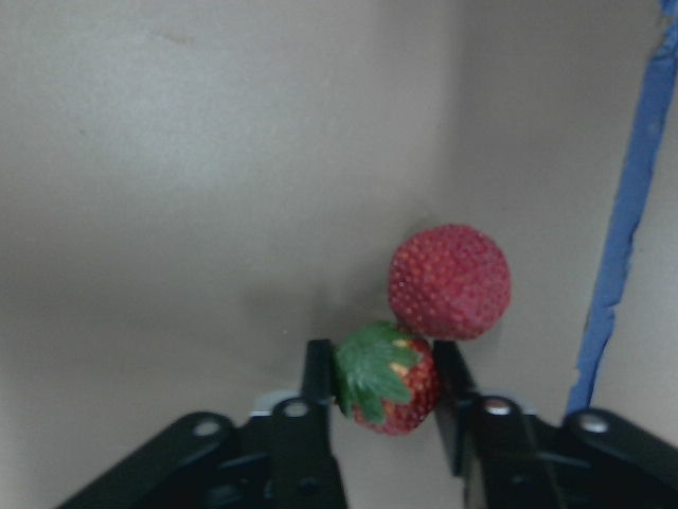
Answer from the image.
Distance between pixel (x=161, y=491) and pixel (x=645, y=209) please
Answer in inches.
I'd say 5.9 inches.
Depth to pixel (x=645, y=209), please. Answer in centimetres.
Roughly 15.0 centimetres from the viewpoint.
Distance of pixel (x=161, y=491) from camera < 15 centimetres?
Yes
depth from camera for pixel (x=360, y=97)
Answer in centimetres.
Roughly 13.1 centimetres from the viewpoint.
